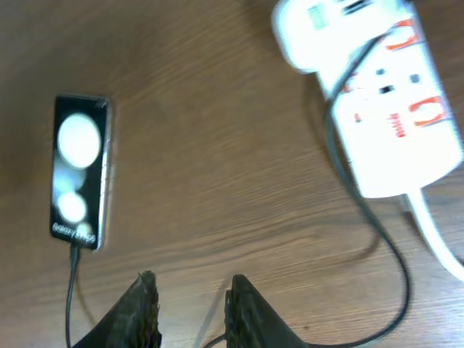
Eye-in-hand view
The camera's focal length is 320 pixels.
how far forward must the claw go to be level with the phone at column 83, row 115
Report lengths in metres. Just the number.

0.249

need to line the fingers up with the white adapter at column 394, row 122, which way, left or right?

right

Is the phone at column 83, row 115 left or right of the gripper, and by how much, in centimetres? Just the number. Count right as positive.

-11.8

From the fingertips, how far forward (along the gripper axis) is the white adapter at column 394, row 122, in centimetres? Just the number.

13.8

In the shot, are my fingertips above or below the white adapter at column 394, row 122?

below

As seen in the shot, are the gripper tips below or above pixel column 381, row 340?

above

